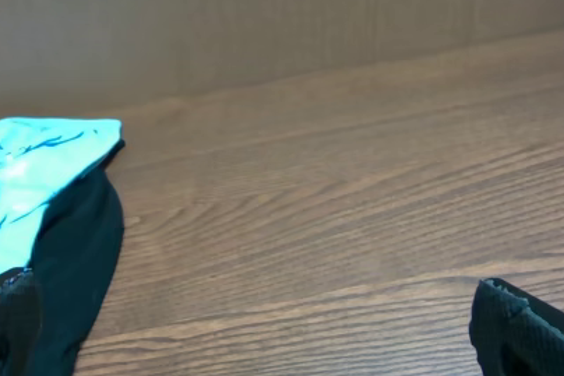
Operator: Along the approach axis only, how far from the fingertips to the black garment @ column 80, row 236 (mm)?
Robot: Close to 227 mm.
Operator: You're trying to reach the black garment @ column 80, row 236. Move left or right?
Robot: Left, judging by the image.
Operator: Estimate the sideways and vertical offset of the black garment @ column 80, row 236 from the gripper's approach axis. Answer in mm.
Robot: It's 148 mm left and 168 mm down in the gripper's frame.
